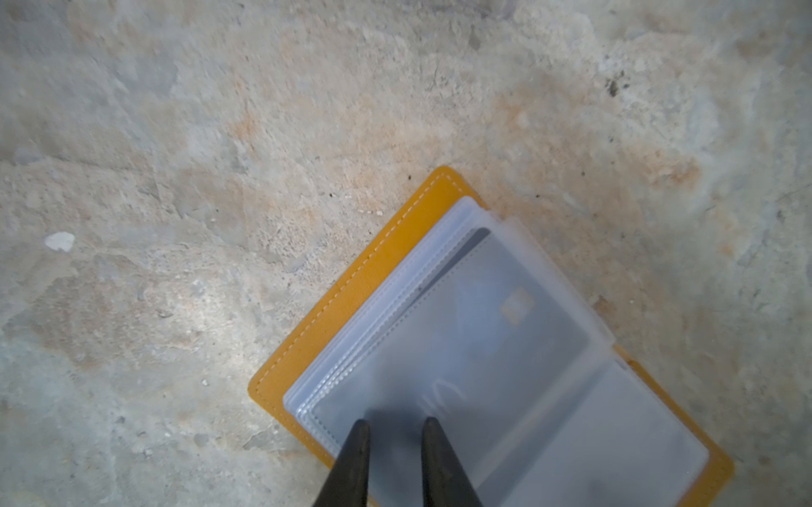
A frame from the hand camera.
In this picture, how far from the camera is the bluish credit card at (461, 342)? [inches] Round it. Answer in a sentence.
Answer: The z-distance from the camera to the bluish credit card at (461, 342) is 4 in.
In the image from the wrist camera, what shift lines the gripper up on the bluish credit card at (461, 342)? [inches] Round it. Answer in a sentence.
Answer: The horizontal and vertical correction to target the bluish credit card at (461, 342) is 1 in to the right and 1 in up.
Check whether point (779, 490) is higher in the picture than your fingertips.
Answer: No.
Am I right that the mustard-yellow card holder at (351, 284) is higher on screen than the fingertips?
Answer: Yes.
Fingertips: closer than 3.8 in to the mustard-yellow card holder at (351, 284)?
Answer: yes
